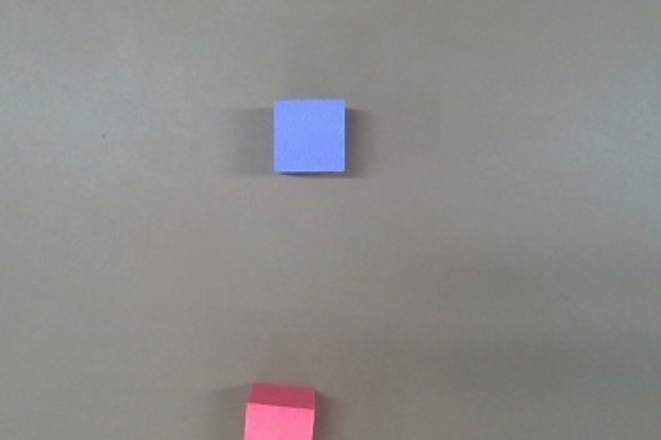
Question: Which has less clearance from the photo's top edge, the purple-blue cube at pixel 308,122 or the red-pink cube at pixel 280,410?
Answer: the purple-blue cube

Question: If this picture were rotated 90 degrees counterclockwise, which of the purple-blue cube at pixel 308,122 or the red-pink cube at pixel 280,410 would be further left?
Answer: the purple-blue cube

